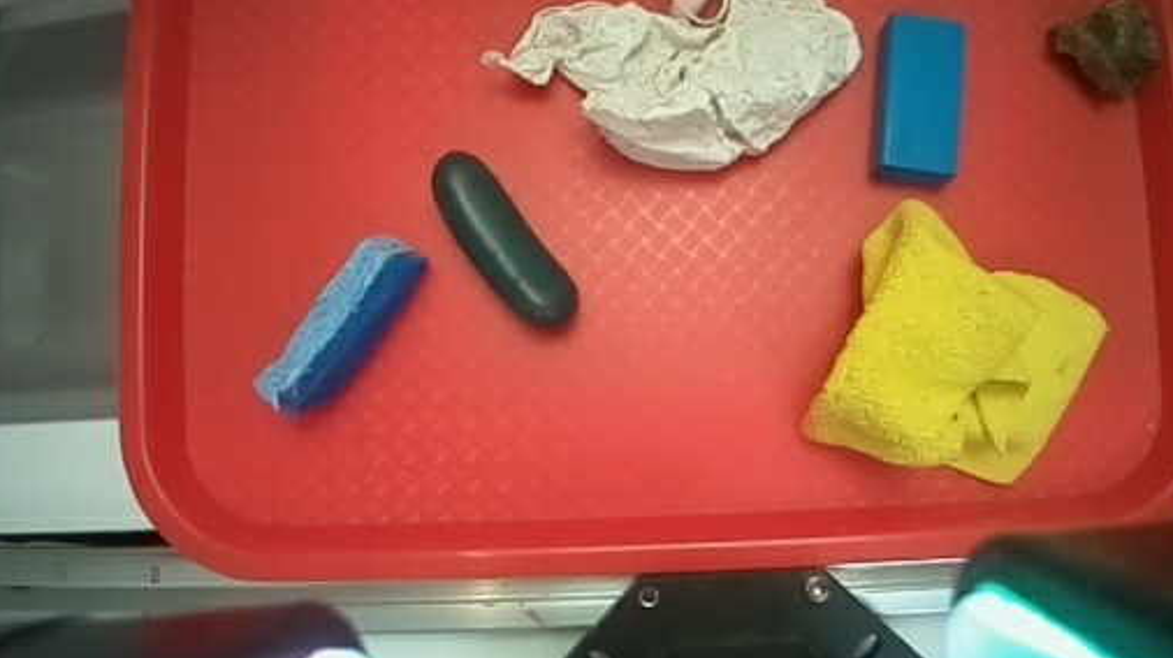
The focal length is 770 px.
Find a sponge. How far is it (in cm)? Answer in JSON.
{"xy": [341, 323], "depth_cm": 26.0}
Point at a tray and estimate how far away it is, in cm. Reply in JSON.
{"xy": [671, 485], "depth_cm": 28.6}
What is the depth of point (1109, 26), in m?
0.289
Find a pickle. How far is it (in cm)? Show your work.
Position in the image: (504, 237)
Endpoints: (438, 160), (565, 328)
Size in pixels = √((565 − 438)² + (328 − 160)²) = 211 px
Physical size ≈ 7.8 cm
Distance = focal length × physical size / size in pixels = 770 × 7.8 / 211 = 28.5 cm
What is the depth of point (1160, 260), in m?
0.296
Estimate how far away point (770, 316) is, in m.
0.290
